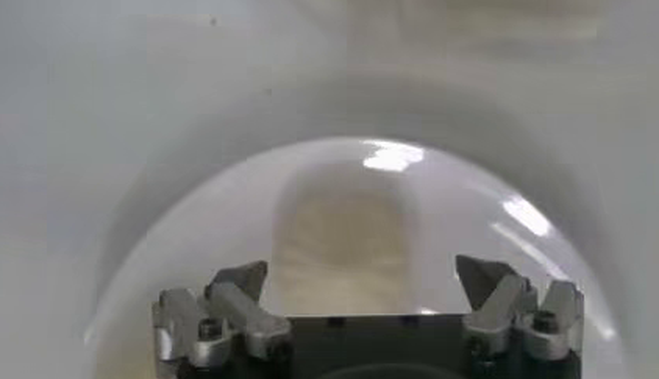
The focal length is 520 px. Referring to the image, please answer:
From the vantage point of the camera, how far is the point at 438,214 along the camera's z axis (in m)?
0.311

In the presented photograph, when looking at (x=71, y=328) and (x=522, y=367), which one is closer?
(x=522, y=367)

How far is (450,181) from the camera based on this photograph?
0.307 metres

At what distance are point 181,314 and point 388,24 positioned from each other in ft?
0.791

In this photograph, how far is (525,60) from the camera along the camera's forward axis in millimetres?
332

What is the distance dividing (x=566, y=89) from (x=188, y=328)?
0.287m

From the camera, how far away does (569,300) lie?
0.543 ft

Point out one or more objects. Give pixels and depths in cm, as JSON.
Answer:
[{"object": "blurred pale bun", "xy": [339, 240], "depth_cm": 30.8}, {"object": "plate", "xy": [472, 211], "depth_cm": 30.9}]

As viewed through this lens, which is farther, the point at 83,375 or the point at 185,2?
the point at 185,2

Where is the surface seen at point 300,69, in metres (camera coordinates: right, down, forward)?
(-0.018, -0.078, 0.332)

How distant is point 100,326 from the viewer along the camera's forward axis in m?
0.294

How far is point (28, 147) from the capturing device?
0.327 meters

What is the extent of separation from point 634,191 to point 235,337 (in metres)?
0.287

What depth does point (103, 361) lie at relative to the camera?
0.295 m

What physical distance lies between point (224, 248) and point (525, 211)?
18.0 cm

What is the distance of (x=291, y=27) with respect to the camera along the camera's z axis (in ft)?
1.095

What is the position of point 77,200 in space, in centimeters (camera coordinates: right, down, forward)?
(-15.6, 0.6, 32.5)
